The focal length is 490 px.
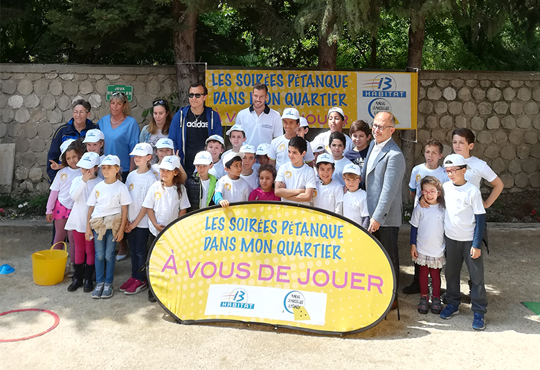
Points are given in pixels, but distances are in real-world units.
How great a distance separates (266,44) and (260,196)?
3.58 m

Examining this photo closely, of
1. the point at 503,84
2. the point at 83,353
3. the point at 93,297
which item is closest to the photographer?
the point at 83,353

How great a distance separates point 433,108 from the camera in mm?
8453

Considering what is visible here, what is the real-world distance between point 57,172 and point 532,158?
769 centimetres

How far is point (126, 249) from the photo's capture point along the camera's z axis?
20.3ft

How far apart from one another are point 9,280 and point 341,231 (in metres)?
3.59

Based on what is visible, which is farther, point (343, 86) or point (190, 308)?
point (343, 86)

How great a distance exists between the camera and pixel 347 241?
166 inches

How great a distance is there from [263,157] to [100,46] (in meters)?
4.39

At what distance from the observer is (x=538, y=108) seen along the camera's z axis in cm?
858

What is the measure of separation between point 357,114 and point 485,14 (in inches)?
89.7

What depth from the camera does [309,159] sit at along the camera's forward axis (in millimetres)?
5066

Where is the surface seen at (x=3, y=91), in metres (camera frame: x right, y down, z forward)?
(-4.35, -1.53, 8.05)

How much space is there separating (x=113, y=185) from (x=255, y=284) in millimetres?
1777

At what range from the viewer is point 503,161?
8641 mm

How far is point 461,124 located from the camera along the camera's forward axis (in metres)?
8.48

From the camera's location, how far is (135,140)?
5.69 metres

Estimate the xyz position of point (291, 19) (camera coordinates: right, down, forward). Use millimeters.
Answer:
(330, -2595, 7699)

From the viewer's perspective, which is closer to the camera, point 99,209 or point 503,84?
point 99,209

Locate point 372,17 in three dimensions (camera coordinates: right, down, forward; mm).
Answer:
(1244, -2041, 6004)

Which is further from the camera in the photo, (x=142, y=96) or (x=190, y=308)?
(x=142, y=96)

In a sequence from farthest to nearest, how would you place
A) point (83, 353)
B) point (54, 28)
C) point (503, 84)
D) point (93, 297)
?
point (503, 84) > point (54, 28) > point (93, 297) > point (83, 353)

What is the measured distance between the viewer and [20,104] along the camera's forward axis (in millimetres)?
8039
